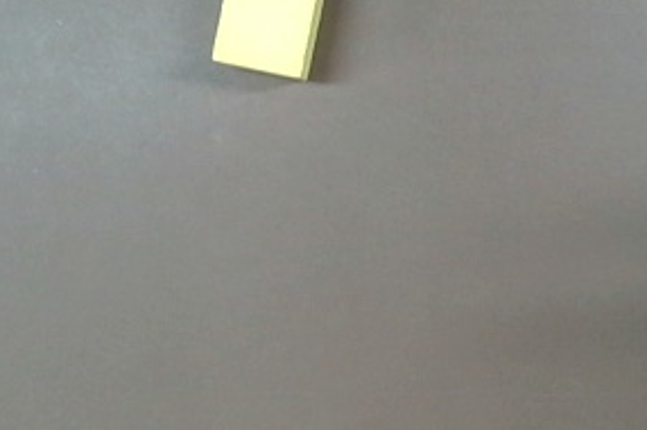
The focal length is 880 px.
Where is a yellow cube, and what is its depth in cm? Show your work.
Position in the image: (270, 10)
Edges: (222, 13), (315, 32)
Apparent size = sqrt((315 - 222)**2 + (32 - 13)**2) = 95 px
True size ~ 6.1 cm
Distance from the camera = focal length * true size / apparent size = 880 * 6.1 / 95 = 56.5 cm
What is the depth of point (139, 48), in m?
0.624
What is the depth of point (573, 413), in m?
0.659
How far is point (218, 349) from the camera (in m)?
0.646
